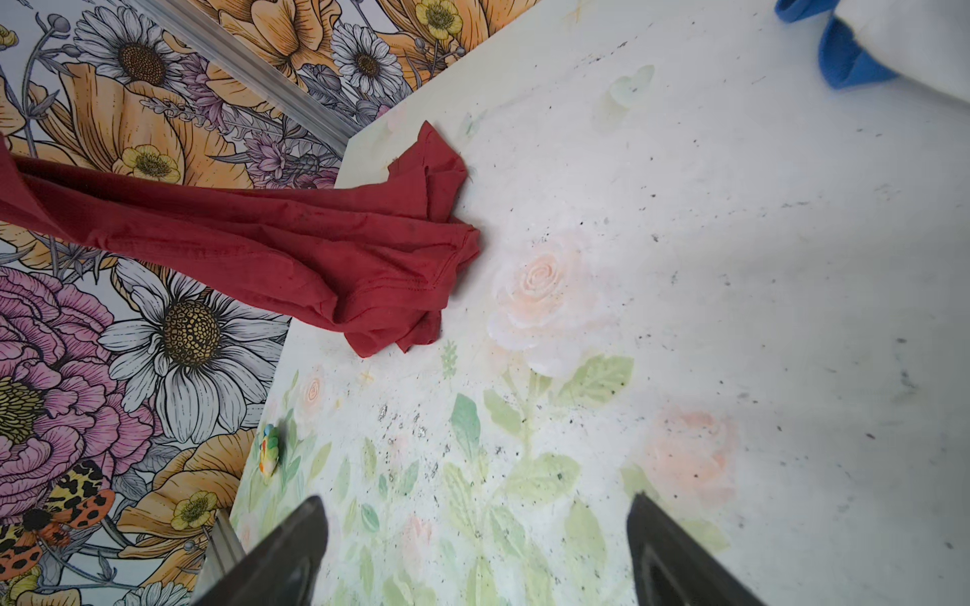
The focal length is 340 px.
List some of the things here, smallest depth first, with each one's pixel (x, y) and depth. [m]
1. red cloth: [378, 265], 0.331 m
2. small colorful toy: [269, 454], 0.487 m

